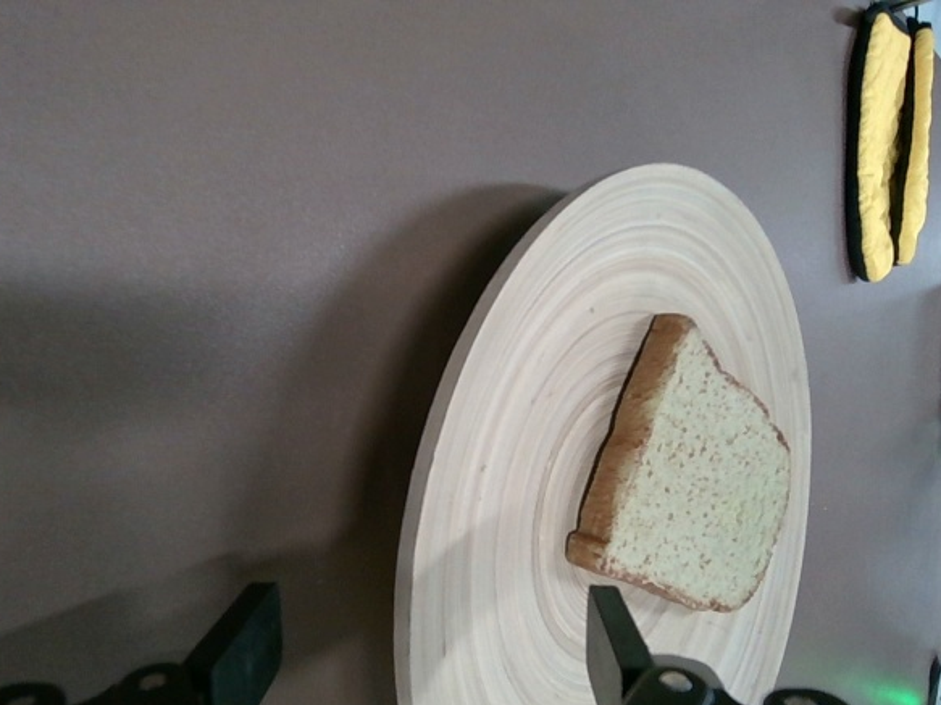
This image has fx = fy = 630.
> what is distance of the bread to the camera
29 centimetres.
> How far to the side of the end effector does the bread lie?
11 centimetres right.
